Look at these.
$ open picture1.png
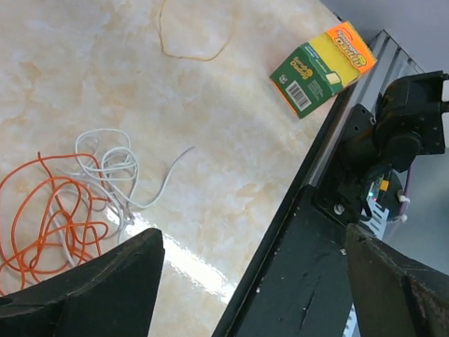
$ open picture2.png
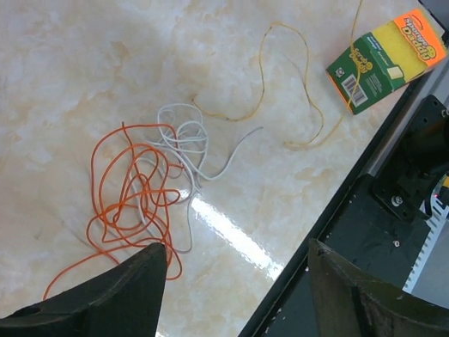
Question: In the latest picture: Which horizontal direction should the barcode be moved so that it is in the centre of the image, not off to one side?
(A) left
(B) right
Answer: (A) left

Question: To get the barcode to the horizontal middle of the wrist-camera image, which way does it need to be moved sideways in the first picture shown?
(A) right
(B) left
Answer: (B) left

